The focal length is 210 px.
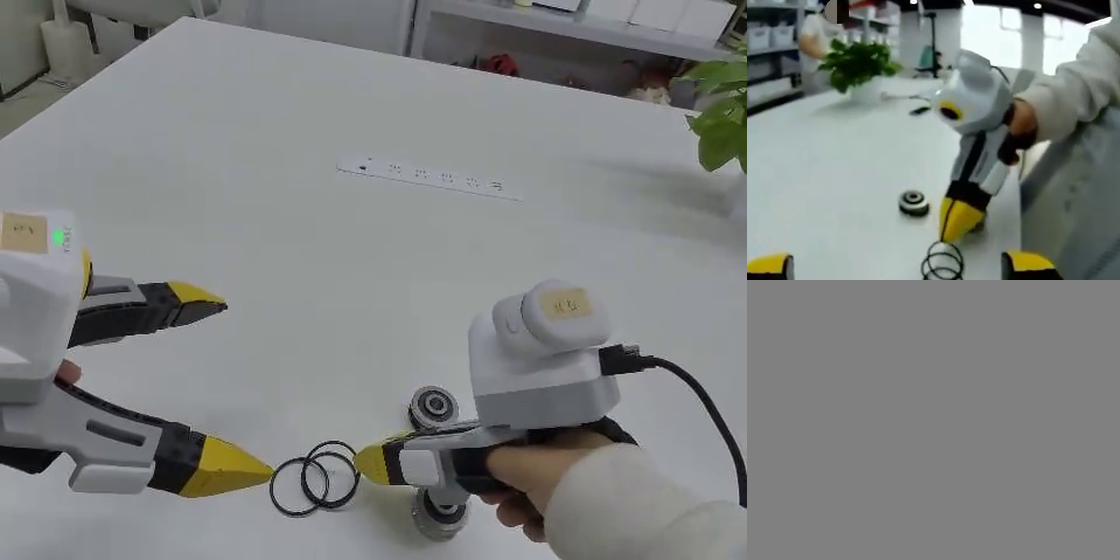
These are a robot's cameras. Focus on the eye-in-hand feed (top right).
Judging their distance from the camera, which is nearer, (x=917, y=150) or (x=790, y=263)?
(x=790, y=263)

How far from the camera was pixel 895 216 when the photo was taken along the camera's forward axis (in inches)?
10.59

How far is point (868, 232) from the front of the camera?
0.236 meters

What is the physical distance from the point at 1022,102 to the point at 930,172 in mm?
214

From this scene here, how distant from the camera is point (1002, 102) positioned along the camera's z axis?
0.211m

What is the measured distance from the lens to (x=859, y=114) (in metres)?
0.756

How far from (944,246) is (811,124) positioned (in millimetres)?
627

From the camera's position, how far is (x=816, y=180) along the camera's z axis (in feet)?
1.079

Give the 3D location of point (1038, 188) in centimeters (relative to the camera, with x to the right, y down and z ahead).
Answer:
(18.4, 7.7, 32.5)

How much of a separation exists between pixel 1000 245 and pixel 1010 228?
0.038 meters

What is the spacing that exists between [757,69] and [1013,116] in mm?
3036

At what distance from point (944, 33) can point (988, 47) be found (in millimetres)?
1193

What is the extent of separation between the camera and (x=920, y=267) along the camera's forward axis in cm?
19.5

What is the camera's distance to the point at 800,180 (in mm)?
322

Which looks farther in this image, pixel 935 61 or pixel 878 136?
pixel 935 61

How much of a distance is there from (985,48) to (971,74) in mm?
5414

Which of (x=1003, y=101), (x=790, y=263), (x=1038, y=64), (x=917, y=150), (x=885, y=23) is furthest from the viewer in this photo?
(x=1038, y=64)

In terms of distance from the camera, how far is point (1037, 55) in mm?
4599

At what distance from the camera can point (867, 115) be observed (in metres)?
0.735

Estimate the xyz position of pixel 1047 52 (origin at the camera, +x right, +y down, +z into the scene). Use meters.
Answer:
(2.985, -2.252, 4.481)

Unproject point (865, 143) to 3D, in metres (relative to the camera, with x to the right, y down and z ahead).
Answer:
(-0.164, 0.008, 0.490)

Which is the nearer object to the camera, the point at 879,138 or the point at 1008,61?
the point at 879,138

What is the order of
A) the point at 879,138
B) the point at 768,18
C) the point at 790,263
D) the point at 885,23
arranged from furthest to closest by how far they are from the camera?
the point at 885,23 > the point at 768,18 > the point at 879,138 > the point at 790,263
